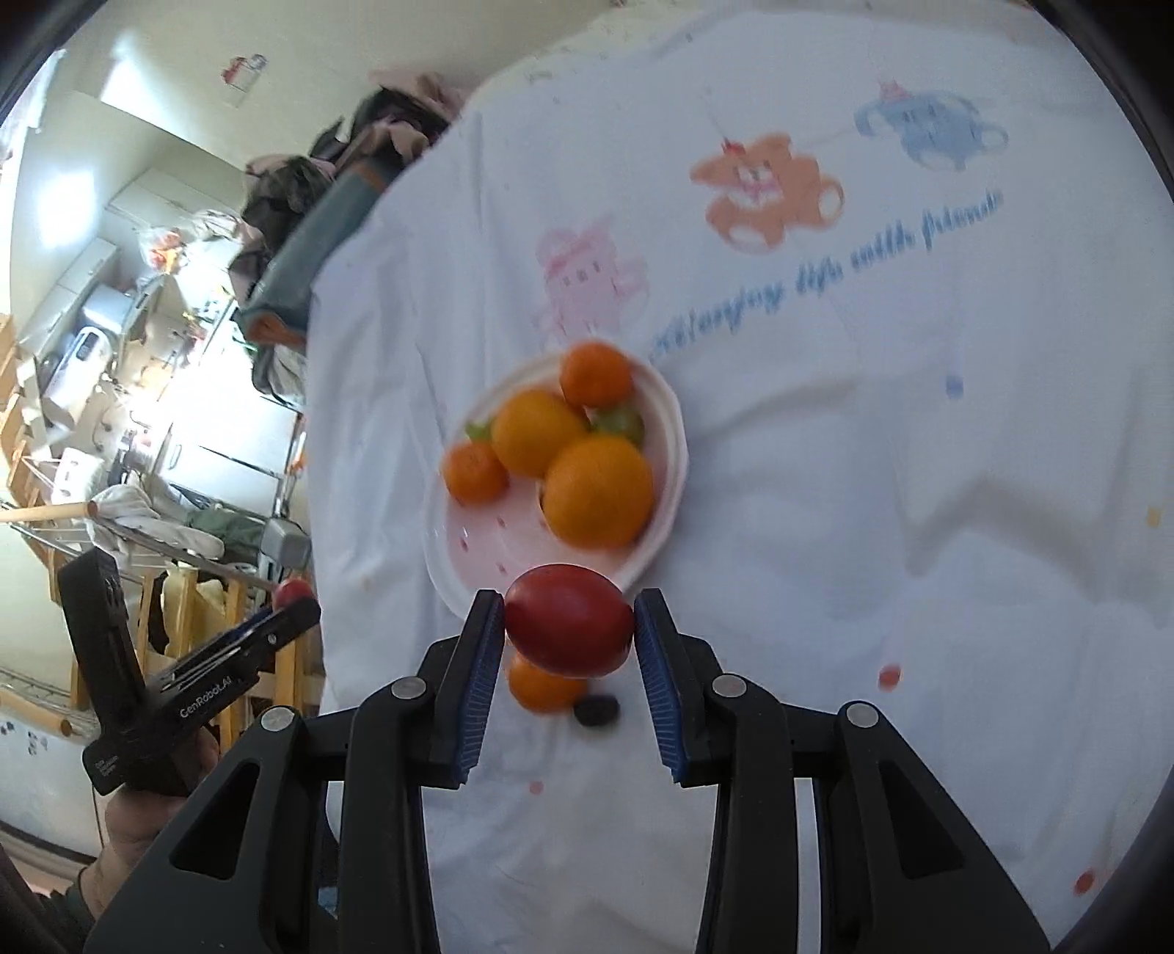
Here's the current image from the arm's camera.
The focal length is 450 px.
**Question:** the move from the pink plate at (475, 548) to the green fruit at (621, 419) in camera left/right, up/down, forward/back?
Options: 9.7 centimeters right, 8.3 centimeters down, 5.3 centimeters back | 9.7 centimeters left, 8.3 centimeters up, 5.3 centimeters back | 9.7 centimeters left, 8.3 centimeters down, 5.3 centimeters back | 9.7 centimeters right, 8.3 centimeters up, 5.3 centimeters back
**Answer:** 9.7 centimeters right, 8.3 centimeters up, 5.3 centimeters back

**Question:** To reach the white cloth at (931, 428), which is stationary, would the pink plate at (475, 548) move closer to the camera or farther from the camera?
Options: closer | farther
**Answer:** closer

**Question:** Along the camera's axes, how far is it from the big orange at (596, 492) to the white cloth at (931, 428) in each of left/right, up/down and forward/back?
Options: 15.2 centimeters right, 2.9 centimeters down, 6.3 centimeters back | 15.2 centimeters right, 2.9 centimeters up, 6.3 centimeters back | 15.2 centimeters left, 2.9 centimeters up, 6.3 centimeters back | 15.2 centimeters left, 2.9 centimeters down, 6.3 centimeters back
**Answer:** 15.2 centimeters right, 2.9 centimeters up, 6.3 centimeters back

